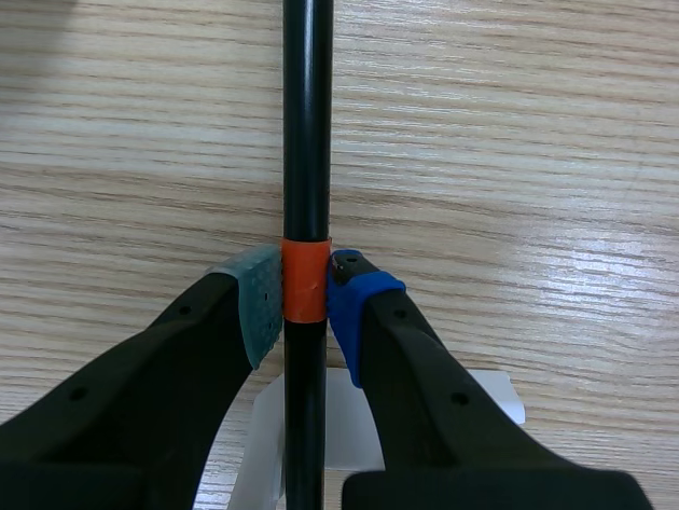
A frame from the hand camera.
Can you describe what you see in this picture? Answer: My two black gripper fingers, one with a light teal pad and the other with a blue band, are on either side of an orange band on a long black rod, with a white object partly visible below and a light wood-grain surface behind.
Which one is more in the foreground, the black rod @ column 307, row 125 or point column 428, row 349? Tell me briefly. Answer: The nearer one is point column 428, row 349.
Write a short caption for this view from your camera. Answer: A robot gripper closes on the orange-banded part of a black rod above a wood-grain surface.
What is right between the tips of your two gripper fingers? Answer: The orange band around the black rod is between them.
